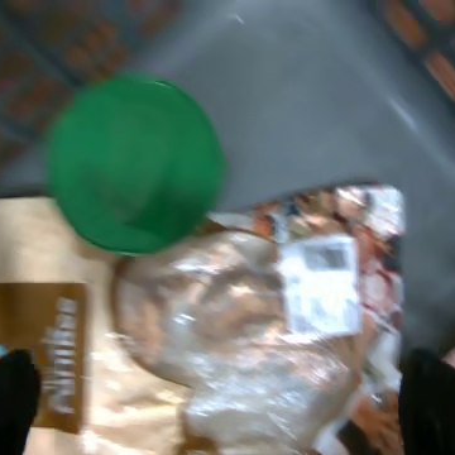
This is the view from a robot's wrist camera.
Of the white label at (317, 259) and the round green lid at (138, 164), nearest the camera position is the round green lid.
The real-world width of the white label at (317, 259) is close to 36 mm.
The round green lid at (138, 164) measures 63 mm across.
